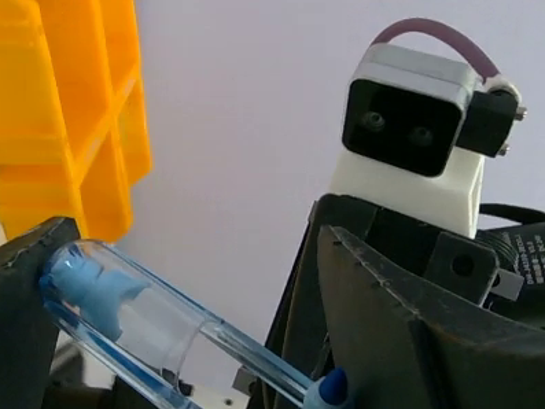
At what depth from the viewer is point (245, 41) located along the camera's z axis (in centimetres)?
83.2

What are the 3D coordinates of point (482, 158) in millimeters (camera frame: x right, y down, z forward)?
(81, -18, 218)

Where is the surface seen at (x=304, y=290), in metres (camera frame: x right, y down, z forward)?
(0.011, 0.030, 0.194)

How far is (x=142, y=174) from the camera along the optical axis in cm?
68.5

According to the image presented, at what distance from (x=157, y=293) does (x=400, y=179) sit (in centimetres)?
12.8

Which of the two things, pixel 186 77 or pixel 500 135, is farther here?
pixel 186 77

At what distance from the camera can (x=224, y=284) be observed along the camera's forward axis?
0.84m

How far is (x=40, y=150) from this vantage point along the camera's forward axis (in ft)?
1.30

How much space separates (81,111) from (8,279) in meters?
0.42

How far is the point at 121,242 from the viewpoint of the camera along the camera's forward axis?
0.84 meters

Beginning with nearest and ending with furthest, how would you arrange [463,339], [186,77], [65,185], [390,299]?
[463,339]
[390,299]
[65,185]
[186,77]

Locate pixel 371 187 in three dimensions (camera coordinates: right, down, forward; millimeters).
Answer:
(39, -7, 222)

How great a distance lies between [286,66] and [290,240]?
269 millimetres

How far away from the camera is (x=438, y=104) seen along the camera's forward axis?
0.634 feet

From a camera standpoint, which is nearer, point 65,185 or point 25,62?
point 25,62

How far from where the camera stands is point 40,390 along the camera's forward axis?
0.12 meters

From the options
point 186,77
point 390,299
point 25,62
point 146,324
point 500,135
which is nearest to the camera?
point 390,299

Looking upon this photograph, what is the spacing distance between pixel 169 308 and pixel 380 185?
0.408 feet

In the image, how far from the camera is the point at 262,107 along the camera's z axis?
834mm

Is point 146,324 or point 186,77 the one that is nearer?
point 146,324

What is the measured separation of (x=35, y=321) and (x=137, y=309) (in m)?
0.02

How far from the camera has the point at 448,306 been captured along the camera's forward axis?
0.09 m
